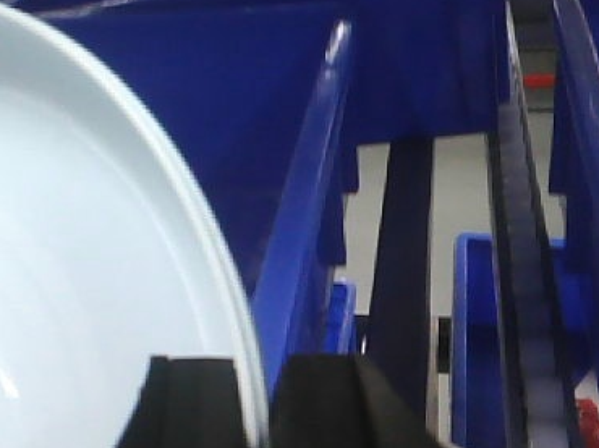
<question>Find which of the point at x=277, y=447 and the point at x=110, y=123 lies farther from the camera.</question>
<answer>the point at x=110, y=123</answer>
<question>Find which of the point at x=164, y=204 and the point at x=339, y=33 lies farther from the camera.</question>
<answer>the point at x=339, y=33</answer>
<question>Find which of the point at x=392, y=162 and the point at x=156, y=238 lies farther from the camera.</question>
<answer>the point at x=392, y=162</answer>
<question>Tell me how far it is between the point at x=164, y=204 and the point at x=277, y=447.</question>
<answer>approx. 0.060 meters</answer>
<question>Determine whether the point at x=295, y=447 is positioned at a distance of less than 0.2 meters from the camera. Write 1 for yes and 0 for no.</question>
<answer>1</answer>
